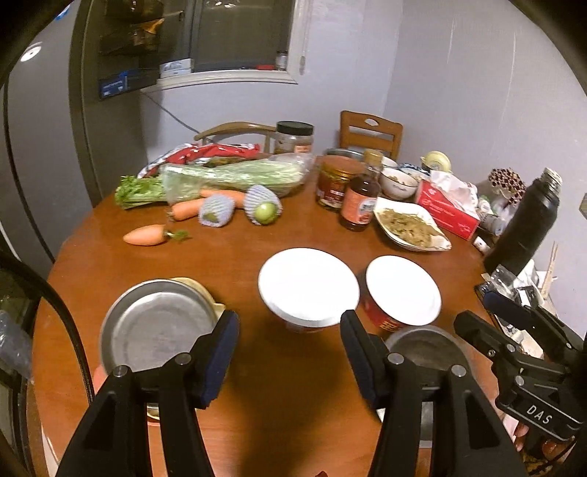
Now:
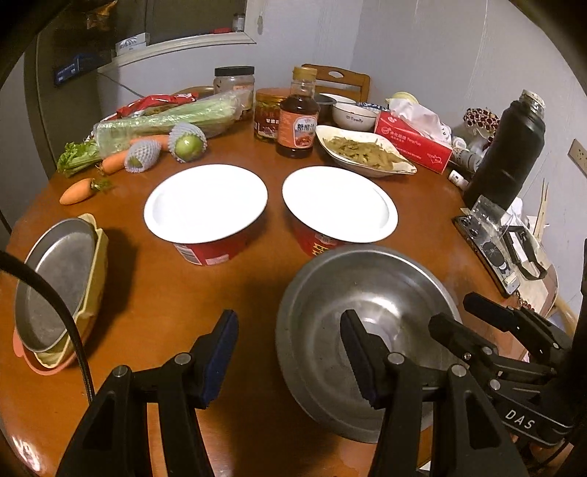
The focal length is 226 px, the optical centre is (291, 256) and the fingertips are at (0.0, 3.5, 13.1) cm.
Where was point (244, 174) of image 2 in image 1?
[335, 262]
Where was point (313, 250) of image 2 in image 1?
[382, 324]
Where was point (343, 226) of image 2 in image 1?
[406, 310]
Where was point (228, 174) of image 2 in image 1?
[320, 260]
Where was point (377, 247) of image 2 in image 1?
[427, 326]
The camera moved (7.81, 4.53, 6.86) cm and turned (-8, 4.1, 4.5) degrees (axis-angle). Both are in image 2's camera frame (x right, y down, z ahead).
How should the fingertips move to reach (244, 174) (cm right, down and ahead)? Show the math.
In image 1: (335, 262)
Lens distortion: small
With the camera's turn undone = (335, 262) rotated by (8, -4.1, -4.5) degrees = (318, 228)
Disparity in x = 318 - 244 = 74 px
Pixels from centre = 318 - 291 = 27 px
Depth = (focal length * move right - pixels from centre * move ahead) / disparity = (226 * 7.81 - 27 * 6.86) / 74 = (1765.06 - 185.22) / 74 = 1579.84 / 74 = 21.3 cm
Right of the camera ≈ -4.7 cm
Down from the camera ≈ -8.3 cm
From the fingertips = (right, down, depth) - fingertips = (-4.7, -8.3, 21.3) - (0.0, 3.5, 13.1) = (-4.7, -11.8, 8.2) cm
Would the fingertips close on that exact spot? no
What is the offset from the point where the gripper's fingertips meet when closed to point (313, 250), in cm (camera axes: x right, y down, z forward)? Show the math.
In image 1: (382, 324)
Lens distortion: too large to triangulate
Estimated depth ≈ 20.3 cm
Right of the camera = (x - centre x) * depth / focal length = (313 - 291) * 20.3 / 226 = 2.0 cm
Down from the camera = (y - centre y) * depth / focal length = (250 - 256) * 20.3 / 226 = -0.5 cm
From the fingertips = (right, down, depth) - fingertips = (2.0, -0.5, 20.3) - (0.0, 3.5, 13.1) = (2.0, -4.0, 7.2) cm
Would the fingertips close on that exact spot? no
